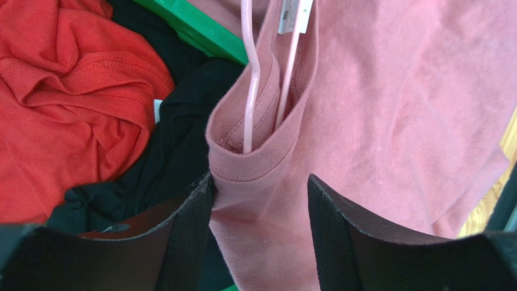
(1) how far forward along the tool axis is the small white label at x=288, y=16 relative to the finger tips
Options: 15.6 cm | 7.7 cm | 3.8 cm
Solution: 7.7 cm
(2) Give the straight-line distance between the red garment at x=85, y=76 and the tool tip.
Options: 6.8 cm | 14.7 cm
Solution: 14.7 cm
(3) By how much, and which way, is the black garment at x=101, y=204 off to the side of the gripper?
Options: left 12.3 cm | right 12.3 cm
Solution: left 12.3 cm
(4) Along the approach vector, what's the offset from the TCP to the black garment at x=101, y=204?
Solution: 1.3 cm
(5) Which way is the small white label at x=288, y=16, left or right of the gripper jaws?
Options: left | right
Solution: right
